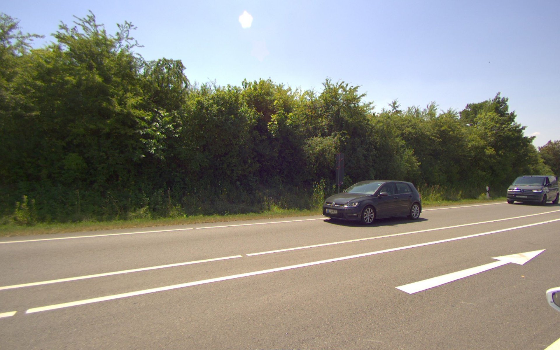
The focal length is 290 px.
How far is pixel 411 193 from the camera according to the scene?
1085 cm

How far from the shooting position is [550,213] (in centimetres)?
1240

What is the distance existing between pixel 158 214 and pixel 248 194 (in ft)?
14.0

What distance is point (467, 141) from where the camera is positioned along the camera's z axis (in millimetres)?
28063

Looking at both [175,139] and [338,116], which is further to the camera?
[338,116]

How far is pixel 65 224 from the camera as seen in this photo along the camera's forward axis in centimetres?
815

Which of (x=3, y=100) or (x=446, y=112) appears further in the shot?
(x=446, y=112)

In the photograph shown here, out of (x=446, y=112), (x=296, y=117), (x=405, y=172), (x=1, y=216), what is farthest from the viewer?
(x=446, y=112)

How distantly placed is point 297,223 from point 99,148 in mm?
8553

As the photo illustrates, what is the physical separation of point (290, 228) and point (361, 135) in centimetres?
1395

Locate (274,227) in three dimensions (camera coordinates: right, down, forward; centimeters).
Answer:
(-21, 135, 801)

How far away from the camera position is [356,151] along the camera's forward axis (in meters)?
18.4

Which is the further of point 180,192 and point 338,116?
point 338,116

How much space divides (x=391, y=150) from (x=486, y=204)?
7.04 meters

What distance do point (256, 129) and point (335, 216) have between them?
7928mm

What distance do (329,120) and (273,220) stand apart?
435 inches

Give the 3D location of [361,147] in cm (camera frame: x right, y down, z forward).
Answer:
(535, -192, 1941)

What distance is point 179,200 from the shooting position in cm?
1210

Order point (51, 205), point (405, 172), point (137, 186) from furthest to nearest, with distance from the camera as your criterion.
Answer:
1. point (405, 172)
2. point (137, 186)
3. point (51, 205)

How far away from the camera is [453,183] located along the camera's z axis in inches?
1015

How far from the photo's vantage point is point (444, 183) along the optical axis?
80.5ft

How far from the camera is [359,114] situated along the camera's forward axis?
18641mm

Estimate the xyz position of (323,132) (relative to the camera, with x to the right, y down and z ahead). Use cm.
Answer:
(301, -312, 2076)
